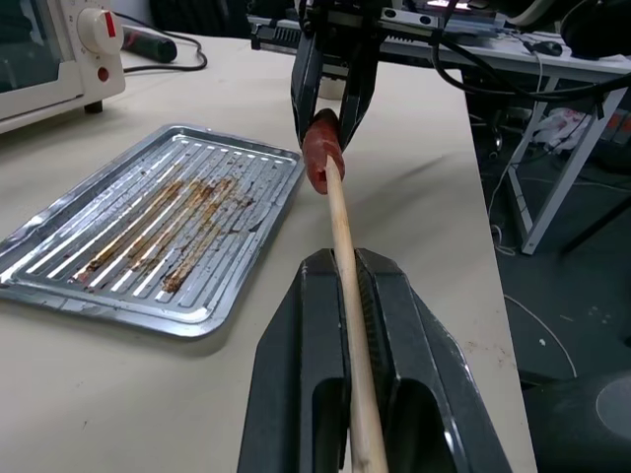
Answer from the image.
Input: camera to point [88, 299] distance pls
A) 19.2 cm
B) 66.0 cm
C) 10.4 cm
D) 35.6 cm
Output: A
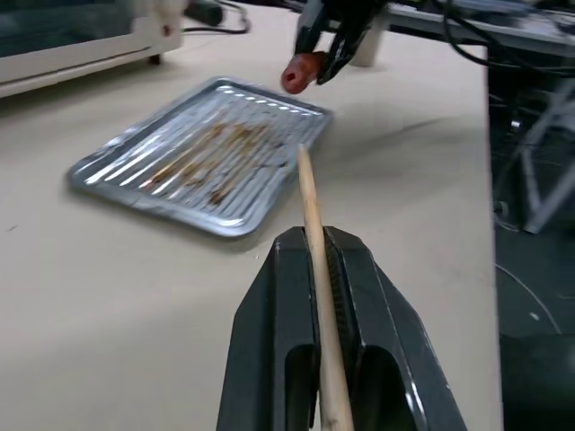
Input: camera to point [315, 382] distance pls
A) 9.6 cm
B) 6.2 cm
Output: B
